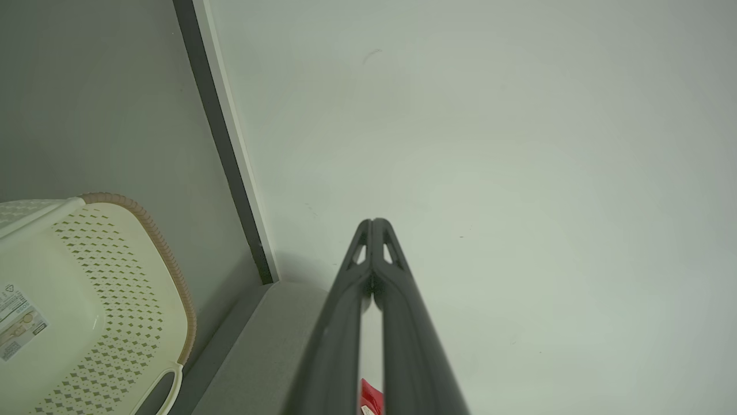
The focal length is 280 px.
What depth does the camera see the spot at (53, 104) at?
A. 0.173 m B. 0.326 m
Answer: B.
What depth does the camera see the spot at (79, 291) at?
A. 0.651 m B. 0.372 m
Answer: B.
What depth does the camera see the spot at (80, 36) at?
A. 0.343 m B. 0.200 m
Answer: A.
